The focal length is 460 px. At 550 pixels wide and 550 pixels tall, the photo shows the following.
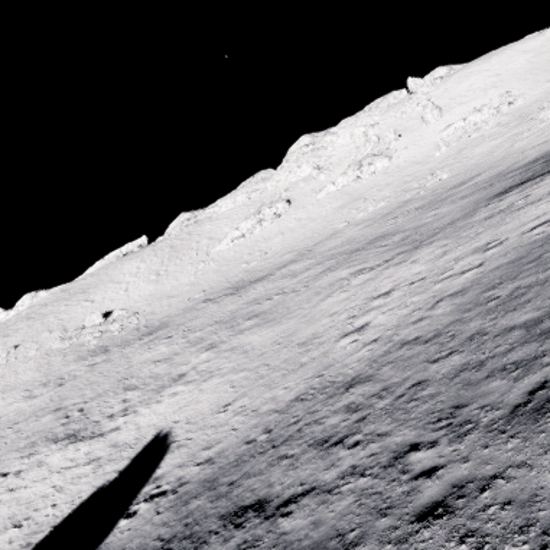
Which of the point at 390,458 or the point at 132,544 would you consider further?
the point at 132,544

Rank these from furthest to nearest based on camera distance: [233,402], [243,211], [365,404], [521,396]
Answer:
[243,211] > [233,402] > [365,404] > [521,396]

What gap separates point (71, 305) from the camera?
67.4m

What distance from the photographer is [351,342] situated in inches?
751

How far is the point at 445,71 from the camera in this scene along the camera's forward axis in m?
74.7

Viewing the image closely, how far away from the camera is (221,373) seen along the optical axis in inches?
1100

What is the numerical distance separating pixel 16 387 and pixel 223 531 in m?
48.7

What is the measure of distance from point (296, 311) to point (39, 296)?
208 feet

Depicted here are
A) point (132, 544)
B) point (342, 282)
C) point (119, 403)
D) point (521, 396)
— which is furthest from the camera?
point (119, 403)

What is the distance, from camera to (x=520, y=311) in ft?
34.7

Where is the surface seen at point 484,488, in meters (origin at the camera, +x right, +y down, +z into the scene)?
(2.83, 2.89, 5.62)

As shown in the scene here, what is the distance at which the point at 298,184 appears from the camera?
2955 inches

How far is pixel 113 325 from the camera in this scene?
57.1 metres

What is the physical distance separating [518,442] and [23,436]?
37027mm

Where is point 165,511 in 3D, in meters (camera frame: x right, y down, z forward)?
(-3.62, 7.97, 15.38)

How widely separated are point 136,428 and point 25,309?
57.5m

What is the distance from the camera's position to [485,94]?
6202 cm

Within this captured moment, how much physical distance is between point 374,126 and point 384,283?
57678 mm

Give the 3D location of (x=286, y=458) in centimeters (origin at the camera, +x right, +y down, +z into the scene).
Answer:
(34, 512, 1245)

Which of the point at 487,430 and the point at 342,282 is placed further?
the point at 342,282

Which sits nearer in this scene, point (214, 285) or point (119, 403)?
point (119, 403)

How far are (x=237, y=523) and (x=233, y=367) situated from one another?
56.0ft

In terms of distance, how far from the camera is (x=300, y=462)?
11.4m
